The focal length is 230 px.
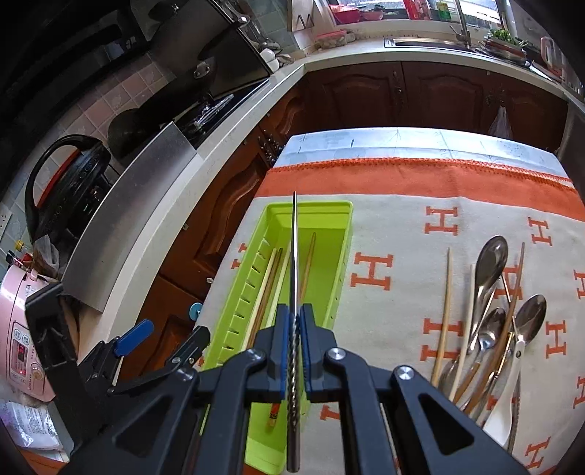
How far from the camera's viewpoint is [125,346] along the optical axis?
0.547ft

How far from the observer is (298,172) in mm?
389

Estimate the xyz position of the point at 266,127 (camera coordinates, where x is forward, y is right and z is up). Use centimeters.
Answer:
(51.6, -7.0, 32.3)

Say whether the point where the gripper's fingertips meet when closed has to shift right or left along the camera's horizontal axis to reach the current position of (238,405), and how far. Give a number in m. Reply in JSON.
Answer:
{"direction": "left", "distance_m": 0.017}

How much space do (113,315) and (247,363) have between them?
11.60 inches

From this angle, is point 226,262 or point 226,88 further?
point 226,88

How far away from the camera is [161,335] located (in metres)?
0.328

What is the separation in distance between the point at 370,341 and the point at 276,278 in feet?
0.458

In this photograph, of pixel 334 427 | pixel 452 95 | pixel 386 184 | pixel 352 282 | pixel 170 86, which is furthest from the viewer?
pixel 452 95

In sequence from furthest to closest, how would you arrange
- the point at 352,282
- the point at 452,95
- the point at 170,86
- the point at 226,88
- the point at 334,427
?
the point at 226,88, the point at 452,95, the point at 170,86, the point at 352,282, the point at 334,427

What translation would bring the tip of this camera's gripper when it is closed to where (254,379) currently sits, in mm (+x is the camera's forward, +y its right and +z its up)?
(-58, -15, -10)

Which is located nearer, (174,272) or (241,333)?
(241,333)

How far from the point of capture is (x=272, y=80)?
0.557 m

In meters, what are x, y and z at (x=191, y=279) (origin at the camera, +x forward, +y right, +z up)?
(0.385, -0.190, -0.052)

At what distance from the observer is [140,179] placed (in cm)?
29.9

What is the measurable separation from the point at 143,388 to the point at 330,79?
36.62 inches

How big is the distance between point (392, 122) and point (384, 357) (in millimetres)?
840

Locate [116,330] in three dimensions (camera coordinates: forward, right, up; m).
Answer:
(0.231, -0.253, -0.112)

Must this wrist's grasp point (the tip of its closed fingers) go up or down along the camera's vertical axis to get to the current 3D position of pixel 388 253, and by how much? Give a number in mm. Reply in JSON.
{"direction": "up", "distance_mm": 35}

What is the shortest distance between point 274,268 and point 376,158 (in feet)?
0.808

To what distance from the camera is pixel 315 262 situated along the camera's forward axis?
0.907 feet

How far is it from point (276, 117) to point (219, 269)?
18.17 inches

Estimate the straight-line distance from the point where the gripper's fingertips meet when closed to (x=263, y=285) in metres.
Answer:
0.157

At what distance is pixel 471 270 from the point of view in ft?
0.629

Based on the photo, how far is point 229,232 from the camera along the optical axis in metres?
0.467

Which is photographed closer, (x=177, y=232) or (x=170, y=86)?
(x=177, y=232)

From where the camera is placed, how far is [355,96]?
26.15 inches
